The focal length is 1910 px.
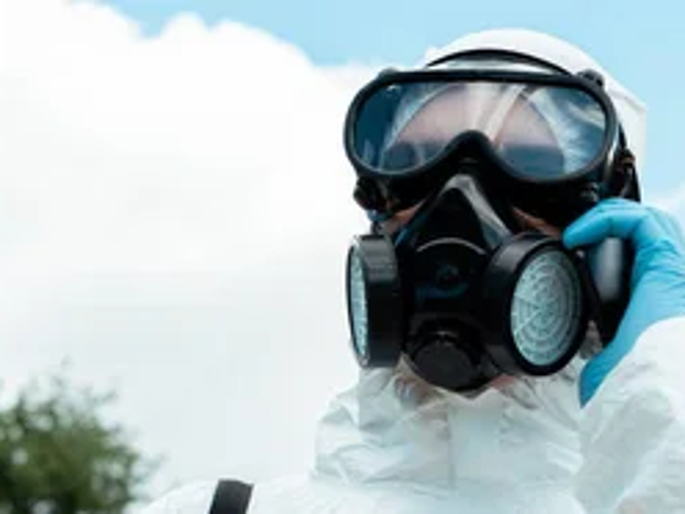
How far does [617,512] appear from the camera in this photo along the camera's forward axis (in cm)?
197

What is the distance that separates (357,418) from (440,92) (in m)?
0.44

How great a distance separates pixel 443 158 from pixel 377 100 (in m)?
0.14

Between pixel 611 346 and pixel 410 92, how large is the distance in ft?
1.62

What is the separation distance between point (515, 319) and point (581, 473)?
256 millimetres

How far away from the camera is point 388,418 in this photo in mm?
2437

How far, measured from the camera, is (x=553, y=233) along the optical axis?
240 cm

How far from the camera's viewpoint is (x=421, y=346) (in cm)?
231

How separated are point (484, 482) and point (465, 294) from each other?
24cm

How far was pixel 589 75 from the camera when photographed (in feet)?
8.23

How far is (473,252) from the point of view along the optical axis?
2297mm

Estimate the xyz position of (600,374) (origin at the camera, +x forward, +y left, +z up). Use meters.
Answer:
(2.14, -0.29, -0.13)

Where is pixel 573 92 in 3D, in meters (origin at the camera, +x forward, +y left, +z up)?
(2.42, -0.29, 0.21)

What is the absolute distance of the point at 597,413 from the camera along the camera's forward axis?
2056mm

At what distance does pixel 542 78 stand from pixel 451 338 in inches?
13.9

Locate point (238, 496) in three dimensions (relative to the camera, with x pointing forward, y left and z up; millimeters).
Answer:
(2444, 133, -307)

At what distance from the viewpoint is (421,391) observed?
2422 mm

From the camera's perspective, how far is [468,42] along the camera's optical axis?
262 centimetres
